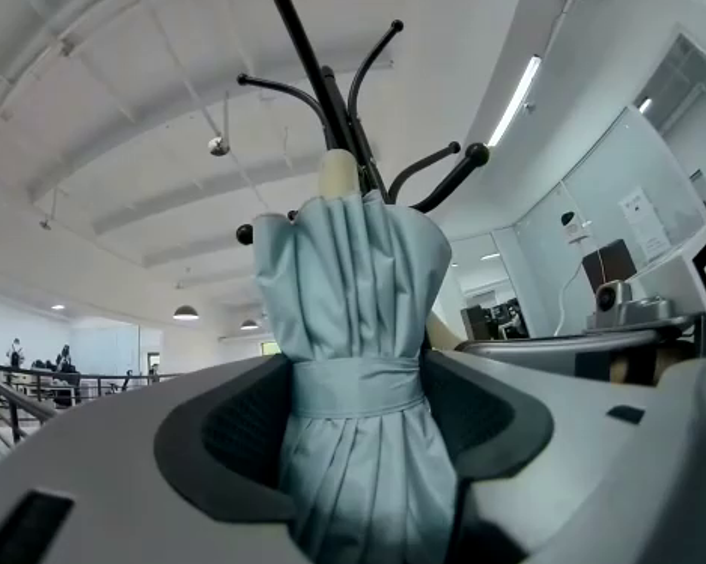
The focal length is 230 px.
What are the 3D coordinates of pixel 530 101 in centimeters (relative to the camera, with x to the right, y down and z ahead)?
(175.9, -169.3, 143.6)

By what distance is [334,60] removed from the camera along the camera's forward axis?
153.6cm

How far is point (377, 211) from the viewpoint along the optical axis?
85 millimetres

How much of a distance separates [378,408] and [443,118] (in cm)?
175.8

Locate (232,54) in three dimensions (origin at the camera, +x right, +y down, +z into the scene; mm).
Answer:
(-1074, -1919, 1239)

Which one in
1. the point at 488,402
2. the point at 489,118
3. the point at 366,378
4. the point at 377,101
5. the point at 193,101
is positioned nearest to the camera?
the point at 488,402

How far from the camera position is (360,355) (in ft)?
0.265

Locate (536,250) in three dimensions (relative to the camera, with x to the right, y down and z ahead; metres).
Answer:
(2.870, -0.406, 2.956)

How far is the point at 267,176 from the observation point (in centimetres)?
284.7

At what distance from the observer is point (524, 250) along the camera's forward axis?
3.218m

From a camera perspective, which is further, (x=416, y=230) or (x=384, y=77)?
(x=384, y=77)

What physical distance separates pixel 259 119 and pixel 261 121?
0.025m

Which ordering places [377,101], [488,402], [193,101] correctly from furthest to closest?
1. [377,101]
2. [193,101]
3. [488,402]

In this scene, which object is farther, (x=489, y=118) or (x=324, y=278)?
(x=489, y=118)

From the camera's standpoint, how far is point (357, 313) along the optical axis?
0.266 ft

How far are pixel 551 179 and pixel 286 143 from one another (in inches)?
138.63

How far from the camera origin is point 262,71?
4.837ft

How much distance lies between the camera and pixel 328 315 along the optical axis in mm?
81

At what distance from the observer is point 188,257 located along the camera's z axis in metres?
4.031

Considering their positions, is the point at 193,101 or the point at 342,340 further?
the point at 193,101

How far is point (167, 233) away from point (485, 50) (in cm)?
468.3

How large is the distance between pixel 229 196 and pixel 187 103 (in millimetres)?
1511

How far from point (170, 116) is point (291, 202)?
6.937 ft
